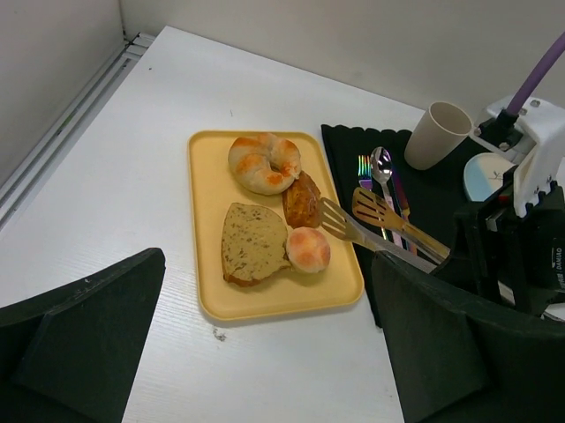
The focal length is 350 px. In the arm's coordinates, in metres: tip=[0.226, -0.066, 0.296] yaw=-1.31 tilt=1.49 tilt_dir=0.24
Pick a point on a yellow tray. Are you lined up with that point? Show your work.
Yellow tray: at (289, 291)
Going straight down, the gripper lands at: (217, 374)
Error right in the picture ≈ 0.081 m
Error up in the picture ≈ 0.104 m
Picture right, in the arm's axes = (cos(yaw), sin(yaw)) = (cos(-1.31), sin(-1.31)) = (0.258, -0.966)
Picture up, in the arm's axes = (-sin(yaw), cos(yaw)) = (0.966, 0.258)
Move = error right * picture right + error up * picture up = 0.081 * (0.258, -0.966) + 0.104 * (0.966, 0.258) = (0.121, -0.051) m
New position = tip + move = (0.226, -0.066) + (0.121, -0.051) = (0.347, -0.117) m
Length of the move = sqrt(0.121^2 + (-0.051)^2) = 0.131 m
Lined up (within 0.02 m)? 0.131 >= 0.02, so no
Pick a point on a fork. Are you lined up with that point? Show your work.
Fork: at (338, 222)
Going straight down, the gripper lands at: (217, 374)
Error right in the picture ≈ 0.155 m
Error up in the picture ≈ 0.214 m
Picture right, in the arm's axes = (cos(yaw), sin(yaw)) = (cos(-1.31), sin(-1.31)) = (0.258, -0.966)
Picture up, in the arm's axes = (-sin(yaw), cos(yaw)) = (0.966, 0.258)
Move = error right * picture right + error up * picture up = 0.155 * (0.258, -0.966) + 0.214 * (0.966, 0.258) = (0.247, -0.095) m
New position = tip + move = (0.226, -0.066) + (0.247, -0.095) = (0.473, -0.161) m
Length of the move = sqrt(0.247^2 + (-0.095)^2) = 0.265 m
Lined up (within 0.02 m)? 0.265 >= 0.02, so no
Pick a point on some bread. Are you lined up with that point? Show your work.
Bread: at (253, 235)
Going straight down, the gripper lands at: (217, 374)
Error right in the picture ≈ 0.028 m
Error up in the picture ≈ 0.164 m
Picture right, in the arm's axes = (cos(yaw), sin(yaw)) = (cos(-1.31), sin(-1.31)) = (0.258, -0.966)
Picture up, in the arm's axes = (-sin(yaw), cos(yaw)) = (0.966, 0.258)
Move = error right * picture right + error up * picture up = 0.028 * (0.258, -0.966) + 0.164 * (0.966, 0.258) = (0.166, 0.015) m
New position = tip + move = (0.226, -0.066) + (0.166, 0.015) = (0.392, -0.051) m
Length of the move = sqrt(0.166^2 + 0.015^2) = 0.167 m
Lined up (within 0.02 m)? 0.167 >= 0.02, so no
